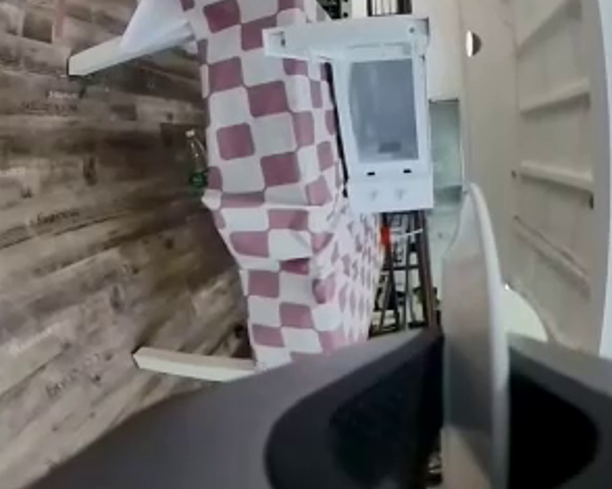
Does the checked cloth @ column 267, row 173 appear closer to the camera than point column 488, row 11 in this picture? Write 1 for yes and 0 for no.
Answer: 1
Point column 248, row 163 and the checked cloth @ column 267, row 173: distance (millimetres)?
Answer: Estimated: 50 millimetres.
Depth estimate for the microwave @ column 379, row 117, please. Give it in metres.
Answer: Close to 0.826 metres.
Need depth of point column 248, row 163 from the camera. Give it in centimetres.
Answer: 72.7 centimetres or so.
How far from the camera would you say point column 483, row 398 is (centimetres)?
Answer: It's roughly 8.2 centimetres from the lens.
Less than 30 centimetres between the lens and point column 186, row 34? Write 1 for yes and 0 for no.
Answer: 0
